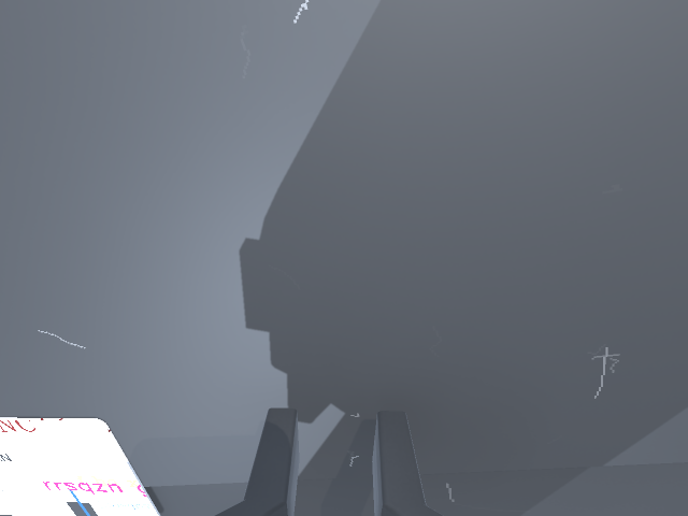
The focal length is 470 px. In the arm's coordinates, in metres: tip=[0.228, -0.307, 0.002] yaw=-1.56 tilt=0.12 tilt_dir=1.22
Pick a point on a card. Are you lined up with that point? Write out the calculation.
Card: at (67, 470)
Where the gripper would land: (340, 413)
Offset right in the image ≈ -0.091 m
Offset up in the image ≈ -0.043 m
Image right, in the arm's axes = (cos(yaw), sin(yaw)) = (cos(-1.56), sin(-1.56)) = (0.011, -1.000)
Image up, in the arm's axes = (-sin(yaw), cos(yaw)) = (1.000, 0.011)
Move = offset right * image right + offset up * image up = -0.091 * (0.011, -1.000) + (-0.043) * (1.000, 0.011) = (-0.044, 0.091) m
New position = tip + move = (0.228, -0.307) + (-0.044, 0.091) = (0.184, -0.216) m
Distance to move = sqrt((-0.044)^2 + 0.091^2) = 0.101 m
Lined up (within 0.02 m)? 0.101 >= 0.02, so no
